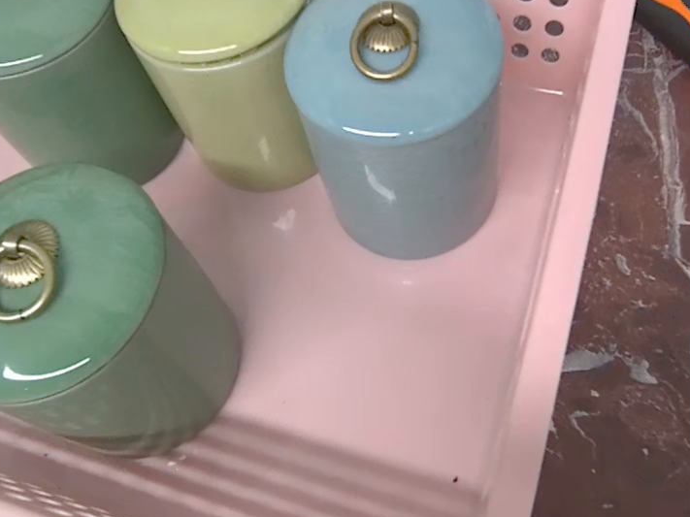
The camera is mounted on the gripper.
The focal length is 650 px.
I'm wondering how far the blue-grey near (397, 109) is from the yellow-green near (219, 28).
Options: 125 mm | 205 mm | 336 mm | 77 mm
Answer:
77 mm
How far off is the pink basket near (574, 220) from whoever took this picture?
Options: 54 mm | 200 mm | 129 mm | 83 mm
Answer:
200 mm
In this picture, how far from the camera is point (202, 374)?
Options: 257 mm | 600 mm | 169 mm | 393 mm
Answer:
257 mm
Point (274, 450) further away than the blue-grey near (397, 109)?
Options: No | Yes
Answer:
Yes
